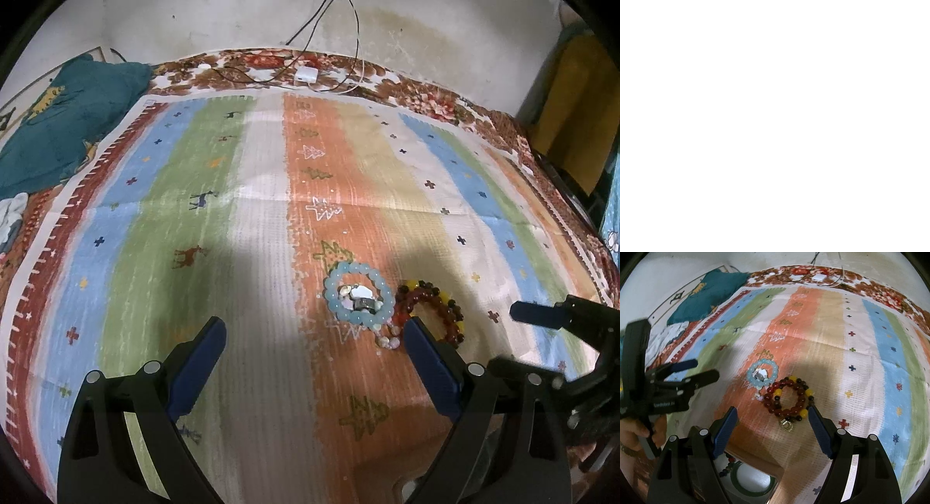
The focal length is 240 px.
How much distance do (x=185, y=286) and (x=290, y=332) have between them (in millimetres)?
102

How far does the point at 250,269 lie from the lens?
210 mm

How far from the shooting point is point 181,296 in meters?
0.181

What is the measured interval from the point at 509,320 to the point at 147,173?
53.3 centimetres

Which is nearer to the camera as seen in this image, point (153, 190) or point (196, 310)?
point (196, 310)

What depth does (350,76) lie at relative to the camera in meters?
0.633

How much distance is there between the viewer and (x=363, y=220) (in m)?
0.273

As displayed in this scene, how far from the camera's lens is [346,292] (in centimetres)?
21.4

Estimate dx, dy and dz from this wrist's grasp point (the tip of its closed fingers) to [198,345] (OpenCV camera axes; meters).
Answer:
(-0.046, 0.001, -0.049)

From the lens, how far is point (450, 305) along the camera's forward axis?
22.1 cm

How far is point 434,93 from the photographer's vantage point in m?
0.700

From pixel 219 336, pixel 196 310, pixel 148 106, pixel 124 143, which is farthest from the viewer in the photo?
pixel 148 106

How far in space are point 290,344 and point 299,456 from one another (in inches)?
3.56

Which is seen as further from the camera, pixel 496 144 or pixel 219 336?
pixel 496 144

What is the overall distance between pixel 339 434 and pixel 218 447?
0.088m

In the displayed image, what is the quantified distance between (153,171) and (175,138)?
0.099 m

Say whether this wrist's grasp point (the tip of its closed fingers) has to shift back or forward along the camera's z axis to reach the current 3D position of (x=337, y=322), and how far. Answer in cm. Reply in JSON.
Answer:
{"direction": "forward", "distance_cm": 6.4}

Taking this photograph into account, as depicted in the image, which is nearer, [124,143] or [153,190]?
[153,190]

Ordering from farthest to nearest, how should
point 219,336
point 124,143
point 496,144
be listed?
point 496,144
point 124,143
point 219,336

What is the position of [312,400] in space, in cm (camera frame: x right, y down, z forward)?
(-0.1, 10.6, 15.3)

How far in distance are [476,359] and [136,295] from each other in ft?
1.108

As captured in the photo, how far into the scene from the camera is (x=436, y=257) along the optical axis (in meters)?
0.261

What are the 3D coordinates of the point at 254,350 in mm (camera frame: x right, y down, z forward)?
(-46, 72, 168)

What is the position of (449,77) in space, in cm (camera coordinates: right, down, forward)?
(59.9, -79.8, 70.5)

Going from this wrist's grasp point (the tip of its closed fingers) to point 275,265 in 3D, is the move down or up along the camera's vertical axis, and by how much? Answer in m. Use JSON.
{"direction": "up", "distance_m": 0.027}

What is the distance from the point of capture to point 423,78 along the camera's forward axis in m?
0.729

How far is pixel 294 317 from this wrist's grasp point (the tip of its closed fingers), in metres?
0.064
